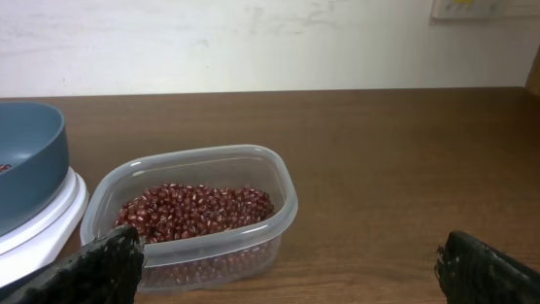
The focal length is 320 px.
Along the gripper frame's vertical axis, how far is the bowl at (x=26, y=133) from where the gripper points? The up/down offset of the bowl at (x=26, y=133) from the tool axis, in the end effector's frame, is 0.073 m down.
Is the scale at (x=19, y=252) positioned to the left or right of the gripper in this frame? The scale at (x=19, y=252) lies to the gripper's left.
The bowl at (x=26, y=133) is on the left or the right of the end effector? The side of the gripper that the bowl at (x=26, y=133) is on is the left.
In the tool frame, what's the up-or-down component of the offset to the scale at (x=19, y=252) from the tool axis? Looking through the wrist camera, the vertical separation between the gripper's forward line and the scale at (x=19, y=252) is 0.131 m down.
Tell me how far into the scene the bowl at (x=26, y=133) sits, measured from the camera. The camera is separated from the bowl at (x=26, y=133) by 0.335 m.
